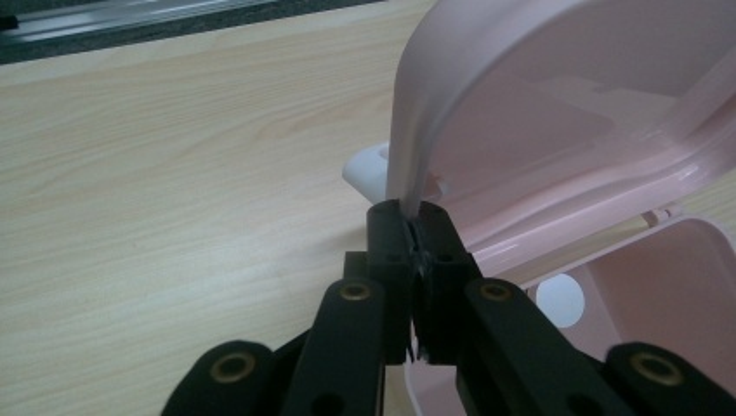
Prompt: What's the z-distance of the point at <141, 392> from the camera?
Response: Estimated at 0.28 m.

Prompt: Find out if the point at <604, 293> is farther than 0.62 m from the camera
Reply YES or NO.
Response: NO

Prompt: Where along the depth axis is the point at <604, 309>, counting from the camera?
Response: Depth: 0.34 m.

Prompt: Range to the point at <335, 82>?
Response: Close to 0.35 m.

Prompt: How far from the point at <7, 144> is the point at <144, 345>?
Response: I get 0.20 m.

